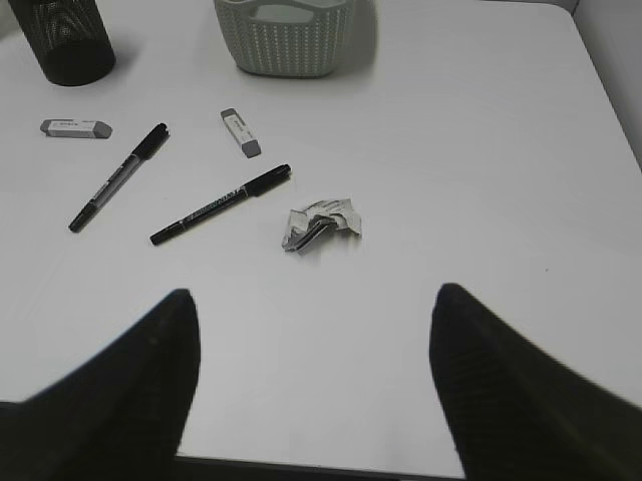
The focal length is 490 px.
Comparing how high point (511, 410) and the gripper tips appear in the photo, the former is lower.
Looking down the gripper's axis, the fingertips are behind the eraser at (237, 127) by 0.384 metres.
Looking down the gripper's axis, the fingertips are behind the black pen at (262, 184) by 0.321 metres.
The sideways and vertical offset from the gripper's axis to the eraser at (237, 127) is 0.073 metres to the left and 0.043 metres down.
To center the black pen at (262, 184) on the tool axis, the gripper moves 0.045 metres to the left and 0.080 metres down.
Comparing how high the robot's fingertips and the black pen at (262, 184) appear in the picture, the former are lower.
